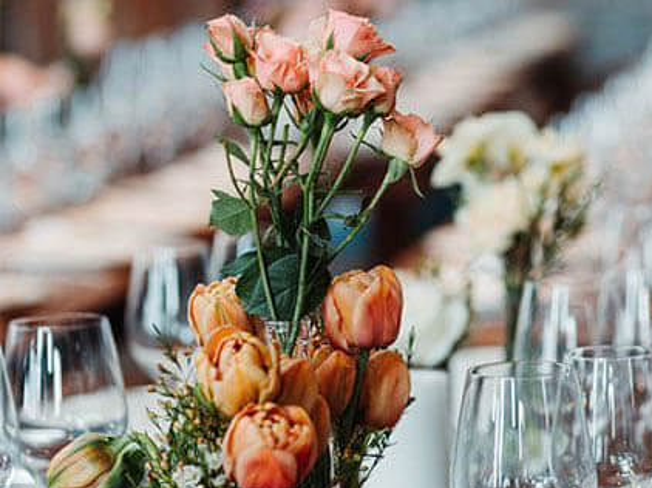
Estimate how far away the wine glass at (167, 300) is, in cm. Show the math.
Edges: (173, 239), (152, 378)
True span ≈ 12.0 cm
Apparent span = √((173 − 152)² + (378 − 239)²) = 141 px
Focal length ≈ 2550 px
Distance = focal length × true span ÷ apparent span = 2550 × 12.0 ÷ 141 = 217.0 cm
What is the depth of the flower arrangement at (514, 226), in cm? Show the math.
Edges: (514, 111), (508, 346)
True span ≈ 19.0 cm
Apparent span = √((514 − 508)² + (346 − 111)²) = 235 px
Distance = focal length × true span ÷ apparent span = 2550 × 19.0 ÷ 235 = 206.2 cm
